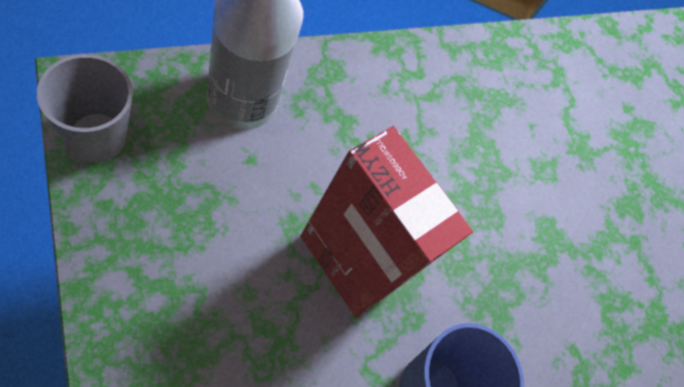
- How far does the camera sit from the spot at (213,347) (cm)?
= 51.0
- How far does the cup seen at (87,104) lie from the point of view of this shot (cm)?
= 54.0
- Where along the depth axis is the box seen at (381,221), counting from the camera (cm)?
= 41.3
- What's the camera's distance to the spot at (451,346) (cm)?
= 51.2
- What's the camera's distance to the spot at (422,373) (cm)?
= 45.7
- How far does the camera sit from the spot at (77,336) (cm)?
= 48.9
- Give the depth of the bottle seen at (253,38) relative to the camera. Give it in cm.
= 46.1
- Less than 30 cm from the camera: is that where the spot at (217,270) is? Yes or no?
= no
